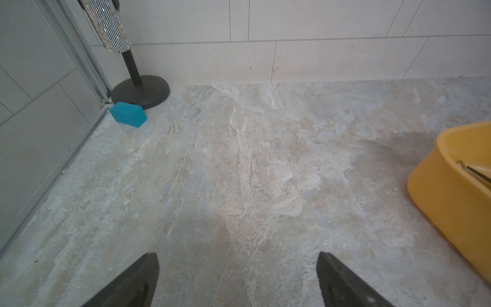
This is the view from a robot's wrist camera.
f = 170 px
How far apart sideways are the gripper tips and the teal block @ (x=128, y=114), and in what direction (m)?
0.185 m left.
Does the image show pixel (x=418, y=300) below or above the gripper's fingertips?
Below.
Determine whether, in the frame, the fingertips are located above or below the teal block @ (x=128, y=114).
Below.
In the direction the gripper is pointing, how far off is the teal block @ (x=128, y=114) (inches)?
Around 8.8 in.
